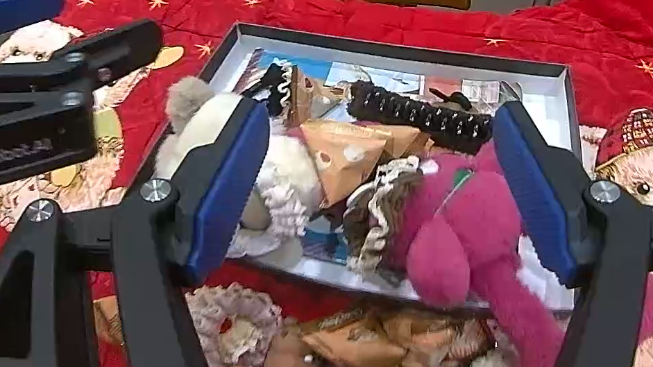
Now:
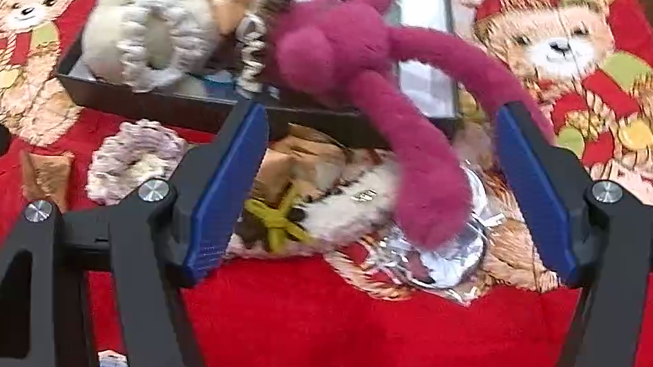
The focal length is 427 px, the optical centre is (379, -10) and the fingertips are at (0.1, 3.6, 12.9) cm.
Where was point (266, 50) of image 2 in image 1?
[387, 247]
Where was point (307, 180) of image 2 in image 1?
[417, 362]
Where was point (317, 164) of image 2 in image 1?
[432, 352]
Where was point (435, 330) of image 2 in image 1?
out of view
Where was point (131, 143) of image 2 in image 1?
[222, 308]
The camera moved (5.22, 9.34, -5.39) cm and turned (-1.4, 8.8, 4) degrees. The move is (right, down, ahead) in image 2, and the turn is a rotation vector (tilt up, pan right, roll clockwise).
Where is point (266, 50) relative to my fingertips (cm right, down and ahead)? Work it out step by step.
Same point in image 1: (387, 247)
Lens distortion: too large to triangulate
Depth ≈ 24.9 cm
Right of the camera ≈ -6.8 cm
Down from the camera ≈ 3.6 cm
From the fingertips = (right, down, depth) - fingertips = (-6.8, 3.6, 24.9) - (0.1, 3.6, 12.9) = (-6.9, 0.0, 12.0) cm
Between the fingers? no
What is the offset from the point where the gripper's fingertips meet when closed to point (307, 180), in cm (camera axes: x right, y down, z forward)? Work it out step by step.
Same point in image 1: (417, 362)
Lens distortion: too large to triangulate
Depth ≈ 23.5 cm
Right of the camera ≈ -4.3 cm
Down from the camera ≈ 11.4 cm
From the fingertips = (right, down, depth) - fingertips = (-4.3, 11.4, 23.5) - (0.1, 3.6, 12.9) = (-4.4, 7.8, 10.6) cm
Between the fingers? no
